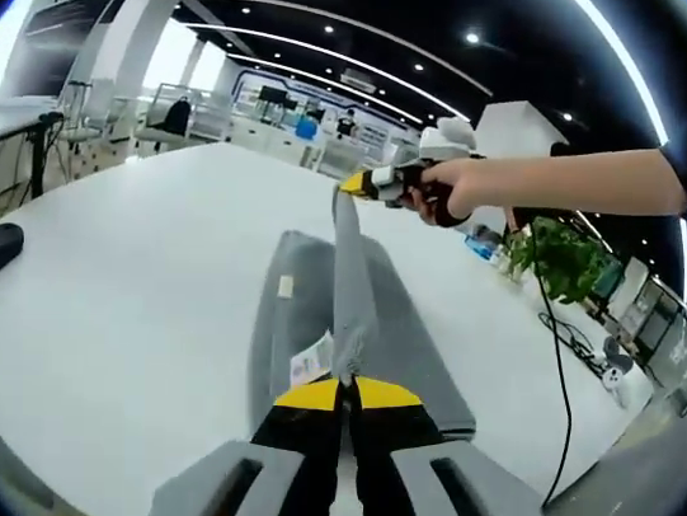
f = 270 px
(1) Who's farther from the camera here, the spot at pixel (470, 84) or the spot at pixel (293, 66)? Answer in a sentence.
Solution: I think the spot at pixel (293, 66).
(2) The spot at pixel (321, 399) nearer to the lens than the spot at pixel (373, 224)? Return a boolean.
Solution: true
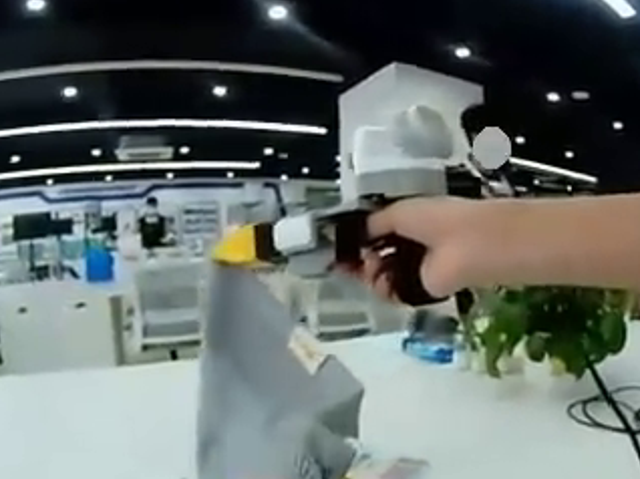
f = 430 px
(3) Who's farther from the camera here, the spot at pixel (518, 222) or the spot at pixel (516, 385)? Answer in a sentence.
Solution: I think the spot at pixel (516, 385).
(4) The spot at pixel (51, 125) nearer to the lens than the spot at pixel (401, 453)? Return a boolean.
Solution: false
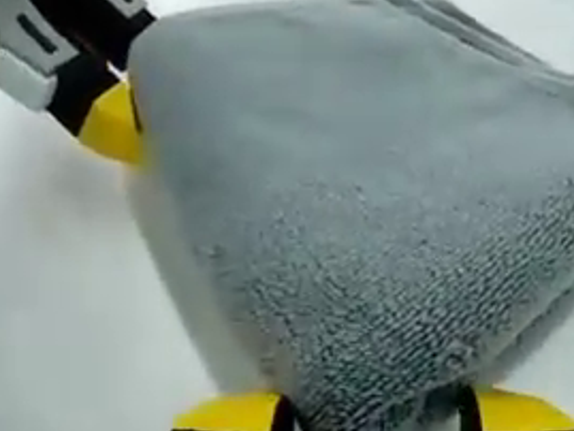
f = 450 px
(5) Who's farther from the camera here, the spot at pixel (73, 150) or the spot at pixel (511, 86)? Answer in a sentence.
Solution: I think the spot at pixel (73, 150).
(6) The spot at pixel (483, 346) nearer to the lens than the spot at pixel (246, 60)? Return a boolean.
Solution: true
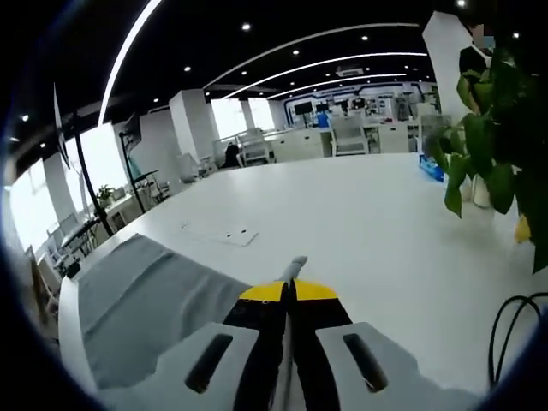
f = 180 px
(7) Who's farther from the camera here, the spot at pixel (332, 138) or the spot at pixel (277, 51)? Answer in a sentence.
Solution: I think the spot at pixel (277, 51).
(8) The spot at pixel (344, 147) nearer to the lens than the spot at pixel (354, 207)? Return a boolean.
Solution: false
